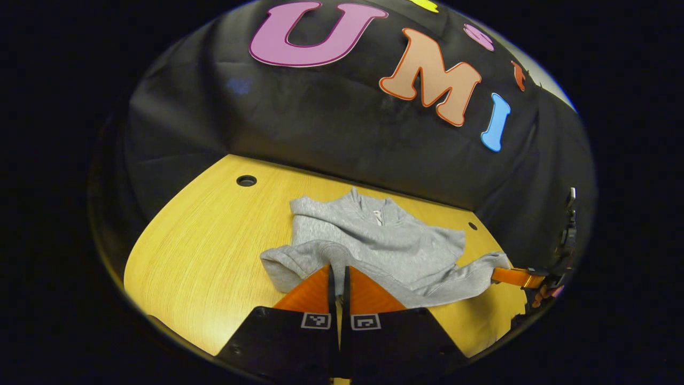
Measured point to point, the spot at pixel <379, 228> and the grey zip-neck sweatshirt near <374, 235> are 5 cm apart.
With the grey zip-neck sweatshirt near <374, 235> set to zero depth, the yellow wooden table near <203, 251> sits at -10 cm.
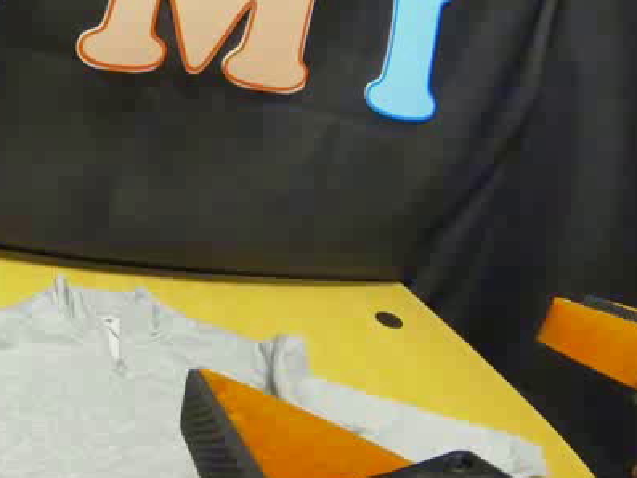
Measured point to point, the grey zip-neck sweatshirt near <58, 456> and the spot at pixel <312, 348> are 42 cm apart.
